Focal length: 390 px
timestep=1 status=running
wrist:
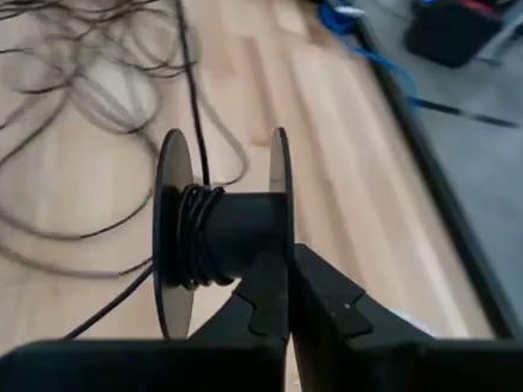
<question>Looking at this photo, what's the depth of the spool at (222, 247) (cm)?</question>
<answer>11.7 cm</answer>
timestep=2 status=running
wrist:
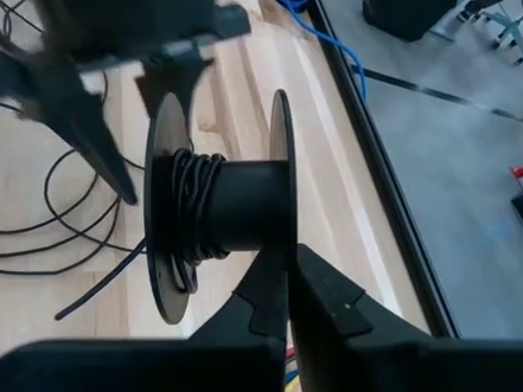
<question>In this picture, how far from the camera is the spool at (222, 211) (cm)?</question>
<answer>11.6 cm</answer>
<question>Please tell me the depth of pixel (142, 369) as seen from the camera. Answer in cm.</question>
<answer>3.3 cm</answer>
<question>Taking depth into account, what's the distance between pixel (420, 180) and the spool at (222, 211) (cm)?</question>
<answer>214.5 cm</answer>
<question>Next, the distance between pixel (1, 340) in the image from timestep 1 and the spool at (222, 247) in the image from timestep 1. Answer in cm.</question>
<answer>18.7 cm</answer>
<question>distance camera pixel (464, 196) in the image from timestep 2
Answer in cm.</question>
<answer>223.6 cm</answer>
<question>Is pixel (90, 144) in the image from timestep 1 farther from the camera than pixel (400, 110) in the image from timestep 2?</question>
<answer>No</answer>
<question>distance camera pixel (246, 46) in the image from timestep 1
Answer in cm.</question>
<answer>48.0 cm</answer>
